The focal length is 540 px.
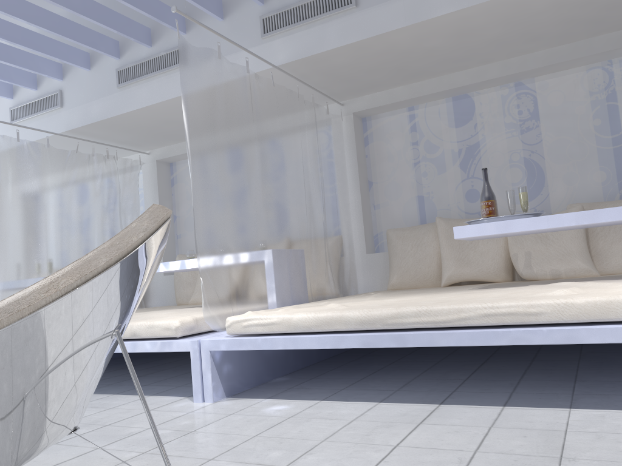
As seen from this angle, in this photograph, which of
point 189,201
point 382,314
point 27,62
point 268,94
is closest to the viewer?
point 382,314

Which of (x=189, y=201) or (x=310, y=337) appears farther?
(x=189, y=201)

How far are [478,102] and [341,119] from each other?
42.7 inches

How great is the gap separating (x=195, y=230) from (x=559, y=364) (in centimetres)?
196

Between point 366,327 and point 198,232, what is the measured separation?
1022 mm

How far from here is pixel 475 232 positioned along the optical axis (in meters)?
2.79

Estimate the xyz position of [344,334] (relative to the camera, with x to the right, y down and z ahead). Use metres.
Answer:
(0.14, 0.43, 2.28)

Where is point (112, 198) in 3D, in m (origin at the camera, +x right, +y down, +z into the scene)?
(-1.85, -0.33, 5.03)

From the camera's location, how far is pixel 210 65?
294cm

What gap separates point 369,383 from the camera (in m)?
2.68

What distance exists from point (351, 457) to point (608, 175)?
3091 millimetres

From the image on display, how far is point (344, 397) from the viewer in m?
2.44

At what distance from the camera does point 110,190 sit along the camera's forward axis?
198 inches

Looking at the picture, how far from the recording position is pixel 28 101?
4.89 m

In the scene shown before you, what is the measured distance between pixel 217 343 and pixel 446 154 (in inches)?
102

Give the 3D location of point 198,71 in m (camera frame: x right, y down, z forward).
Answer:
(-0.59, -0.85, 2.83)

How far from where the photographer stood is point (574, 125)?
152 inches

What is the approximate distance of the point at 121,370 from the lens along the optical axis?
3.94m

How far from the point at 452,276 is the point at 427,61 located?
1.53m

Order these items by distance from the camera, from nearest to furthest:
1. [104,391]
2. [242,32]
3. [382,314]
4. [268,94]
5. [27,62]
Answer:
[382,314] → [104,391] → [268,94] → [242,32] → [27,62]

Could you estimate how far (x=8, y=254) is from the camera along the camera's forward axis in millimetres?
4090

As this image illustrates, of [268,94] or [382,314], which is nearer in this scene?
[382,314]

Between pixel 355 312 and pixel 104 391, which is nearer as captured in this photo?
pixel 355 312
